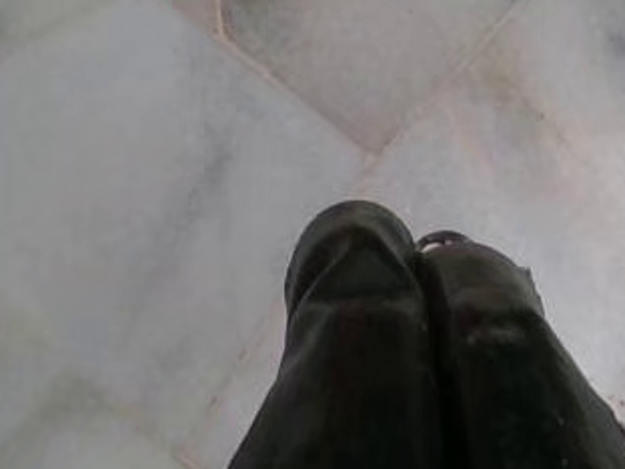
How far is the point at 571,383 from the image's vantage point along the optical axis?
6.4 cm

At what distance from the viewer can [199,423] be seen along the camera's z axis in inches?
25.55

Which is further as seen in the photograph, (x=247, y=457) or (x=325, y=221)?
(x=325, y=221)

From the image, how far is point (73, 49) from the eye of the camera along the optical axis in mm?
697

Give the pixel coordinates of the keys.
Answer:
[441,239]

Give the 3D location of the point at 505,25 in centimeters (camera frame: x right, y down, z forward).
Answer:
(16.6, -17.9, 68.9)

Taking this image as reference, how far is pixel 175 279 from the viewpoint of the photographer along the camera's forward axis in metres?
0.665

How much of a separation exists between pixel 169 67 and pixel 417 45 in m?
0.209

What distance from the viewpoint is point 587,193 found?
670 millimetres

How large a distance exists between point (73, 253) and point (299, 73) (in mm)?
236

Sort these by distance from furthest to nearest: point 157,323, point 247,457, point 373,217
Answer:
point 157,323 → point 373,217 → point 247,457

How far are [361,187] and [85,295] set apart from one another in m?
0.238

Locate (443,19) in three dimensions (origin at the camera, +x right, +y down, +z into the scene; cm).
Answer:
(11.3, -18.4, 69.1)

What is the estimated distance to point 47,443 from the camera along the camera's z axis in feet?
2.142

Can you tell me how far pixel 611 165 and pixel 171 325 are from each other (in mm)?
387

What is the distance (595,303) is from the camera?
65.9 cm

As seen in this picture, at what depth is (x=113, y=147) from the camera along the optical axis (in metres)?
0.683

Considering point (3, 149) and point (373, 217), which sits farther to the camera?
point (3, 149)
